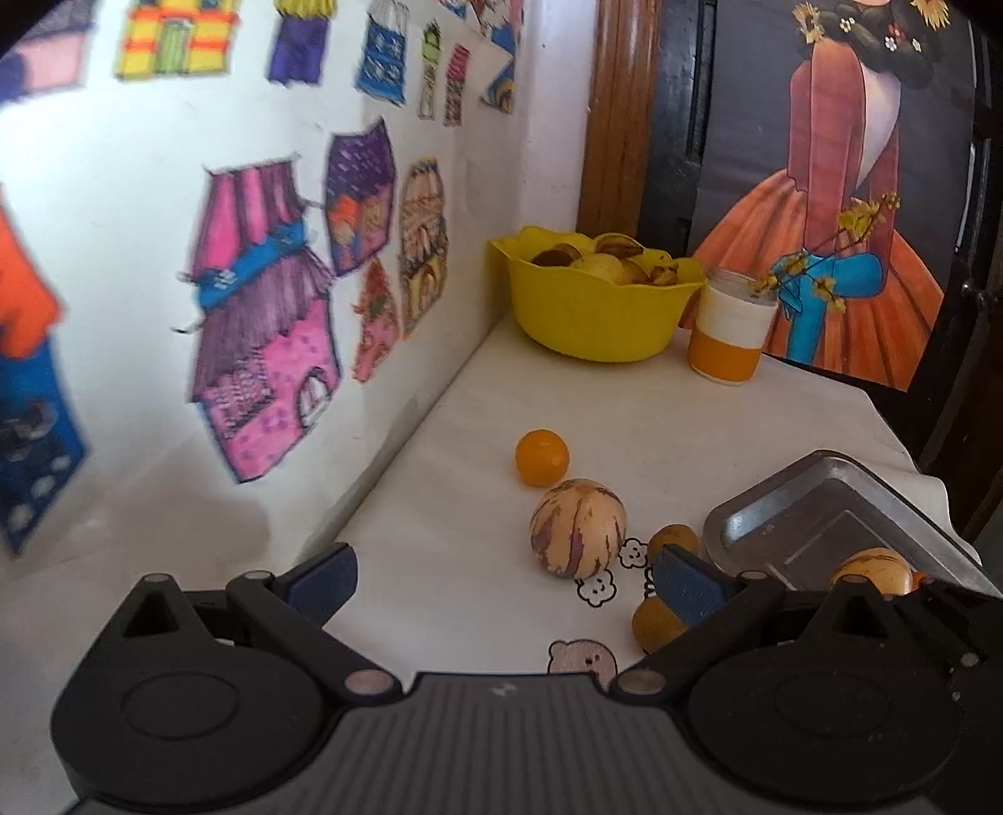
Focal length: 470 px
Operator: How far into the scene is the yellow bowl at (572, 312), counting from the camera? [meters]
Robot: Approx. 0.387 m
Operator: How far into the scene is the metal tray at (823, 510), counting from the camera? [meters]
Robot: Approx. 0.278 m
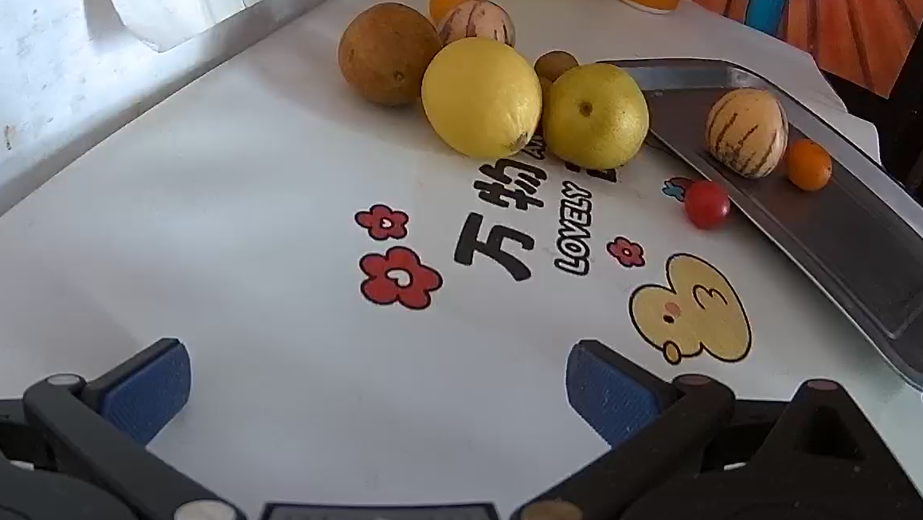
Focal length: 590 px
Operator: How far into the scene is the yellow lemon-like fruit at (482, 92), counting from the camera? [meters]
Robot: Approx. 0.256 m
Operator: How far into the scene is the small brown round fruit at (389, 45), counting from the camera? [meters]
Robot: Approx. 0.282 m
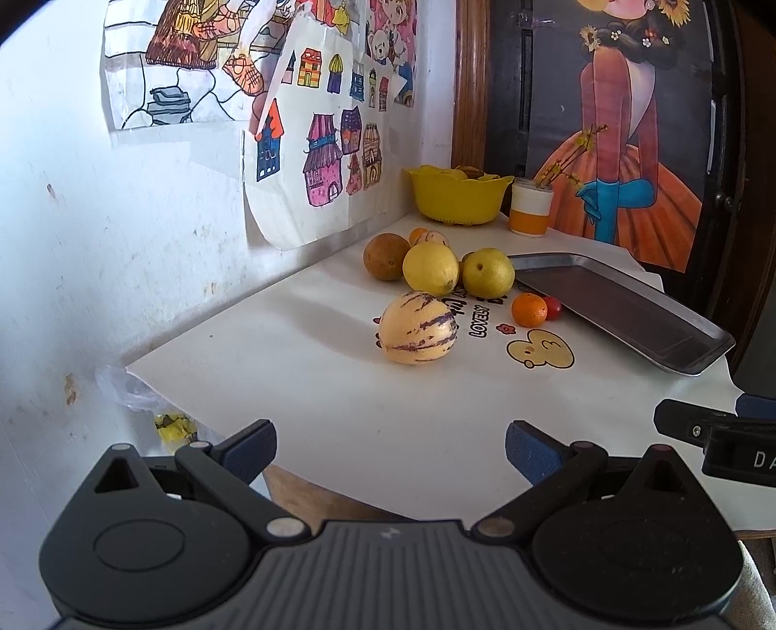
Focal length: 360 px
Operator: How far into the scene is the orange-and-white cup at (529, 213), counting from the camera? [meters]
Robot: Approx. 0.609 m
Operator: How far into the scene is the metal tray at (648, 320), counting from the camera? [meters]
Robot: Approx. 0.337 m
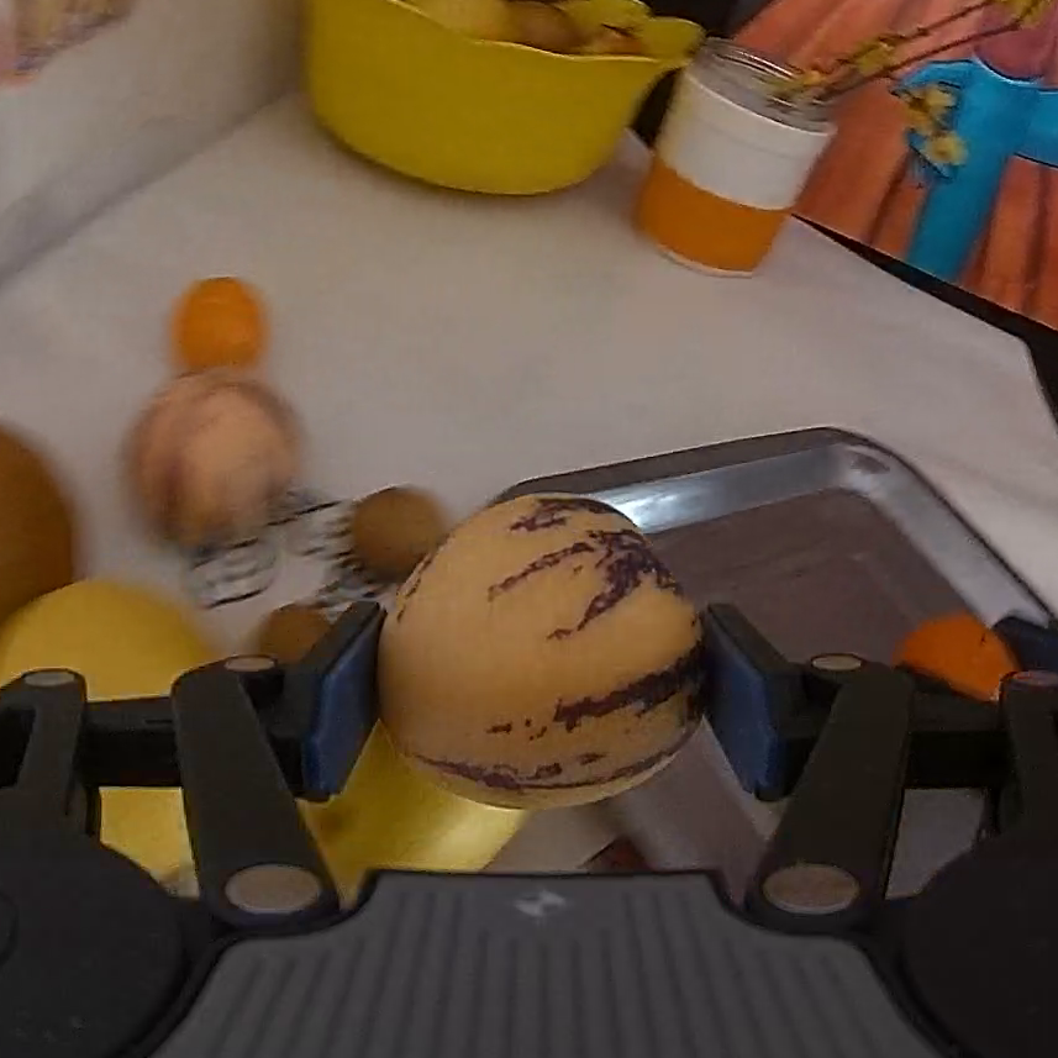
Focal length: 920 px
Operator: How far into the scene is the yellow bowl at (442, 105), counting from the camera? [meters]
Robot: Approx. 0.393 m
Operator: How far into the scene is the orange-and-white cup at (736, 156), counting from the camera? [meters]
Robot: Approx. 0.425 m
